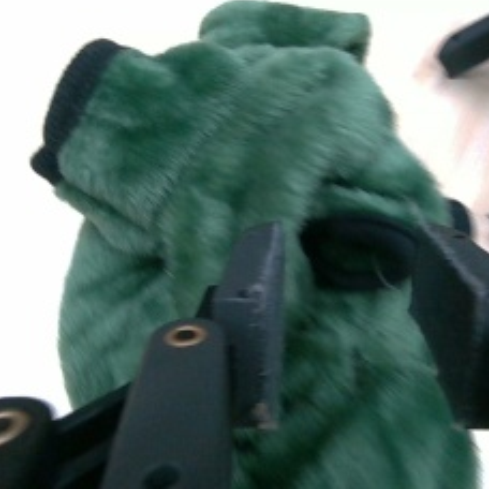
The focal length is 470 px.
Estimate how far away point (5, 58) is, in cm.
21.1
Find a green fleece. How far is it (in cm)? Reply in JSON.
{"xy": [215, 138], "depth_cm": 14.1}
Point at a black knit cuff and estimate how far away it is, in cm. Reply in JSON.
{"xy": [80, 80], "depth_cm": 14.5}
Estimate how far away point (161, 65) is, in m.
0.148
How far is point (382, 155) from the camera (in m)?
0.138
